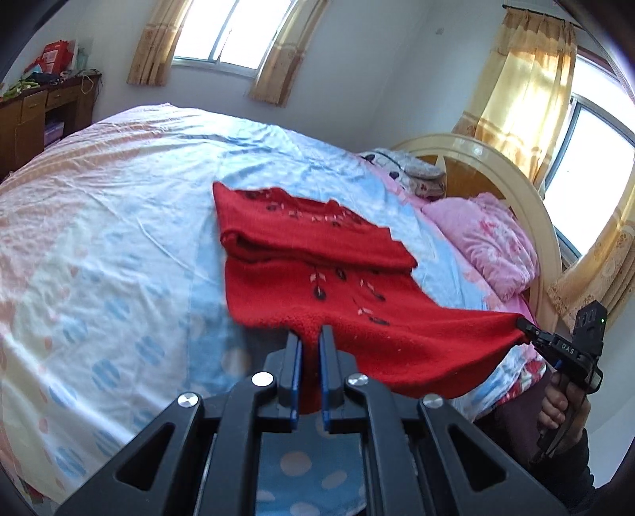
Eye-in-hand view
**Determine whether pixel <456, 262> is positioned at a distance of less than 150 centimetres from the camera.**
yes

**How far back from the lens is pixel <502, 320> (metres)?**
It's 0.234 metres away.

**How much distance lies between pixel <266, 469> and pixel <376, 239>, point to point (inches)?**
Looks like 17.1 inches.

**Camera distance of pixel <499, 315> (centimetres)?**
About 23.9 centimetres.

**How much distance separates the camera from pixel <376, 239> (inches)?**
Estimated at 18.8 inches.

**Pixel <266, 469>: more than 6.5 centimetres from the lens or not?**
yes

